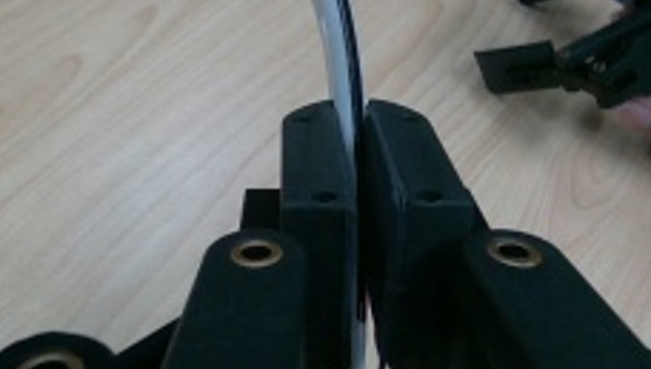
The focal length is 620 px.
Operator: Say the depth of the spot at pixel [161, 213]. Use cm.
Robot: 25.1 cm.
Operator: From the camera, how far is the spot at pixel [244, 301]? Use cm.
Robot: 6.5 cm.
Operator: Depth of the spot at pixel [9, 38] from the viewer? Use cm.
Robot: 27.9 cm.
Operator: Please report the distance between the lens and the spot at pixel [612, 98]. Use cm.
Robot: 27.5 cm.
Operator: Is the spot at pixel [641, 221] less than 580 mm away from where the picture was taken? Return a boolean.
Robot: True
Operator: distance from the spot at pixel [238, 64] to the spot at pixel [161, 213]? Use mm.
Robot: 90 mm.
